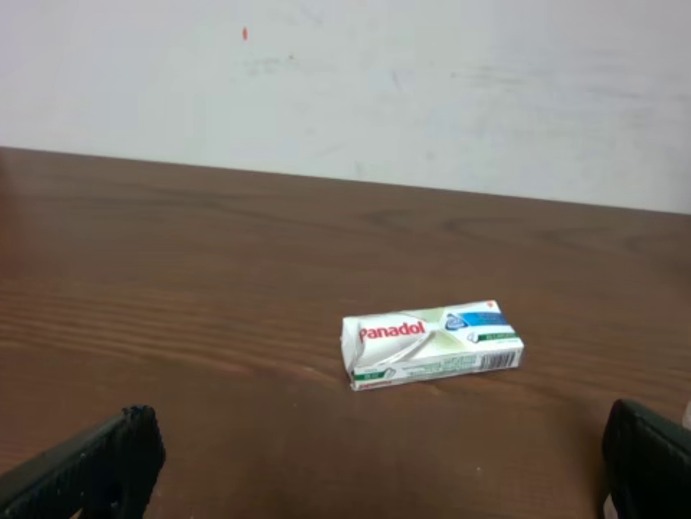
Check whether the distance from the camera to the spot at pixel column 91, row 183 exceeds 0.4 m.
yes
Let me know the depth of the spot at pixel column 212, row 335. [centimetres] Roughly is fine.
36 cm
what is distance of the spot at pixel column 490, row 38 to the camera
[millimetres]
500 mm
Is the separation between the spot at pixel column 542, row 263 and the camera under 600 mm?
yes
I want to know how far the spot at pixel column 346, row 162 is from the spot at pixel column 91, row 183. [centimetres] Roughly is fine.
31 cm
